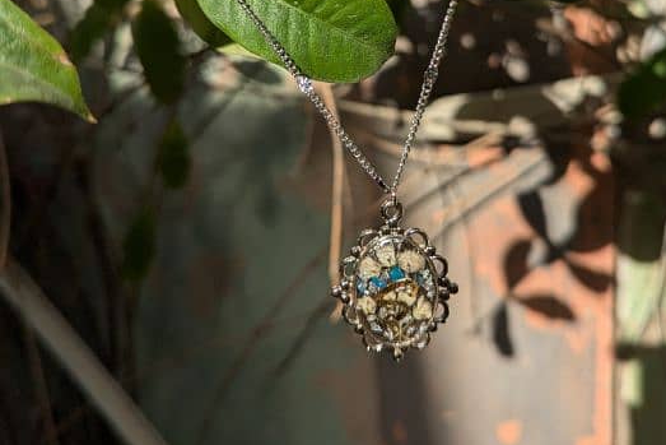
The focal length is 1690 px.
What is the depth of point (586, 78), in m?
0.54
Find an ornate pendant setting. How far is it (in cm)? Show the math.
Pixel: (394, 286)
Edge pixels: (389, 198), (399, 358)
Size in the image = sqrt((399 - 389)^2 + (358 - 198)^2) = 160 px
Physical size ≈ 3.4 cm
Distance from the camera = focal length * physical size / size in the image = 1690 * 3.4 / 160 = 35.9 cm
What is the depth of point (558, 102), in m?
0.54
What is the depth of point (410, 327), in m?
0.36
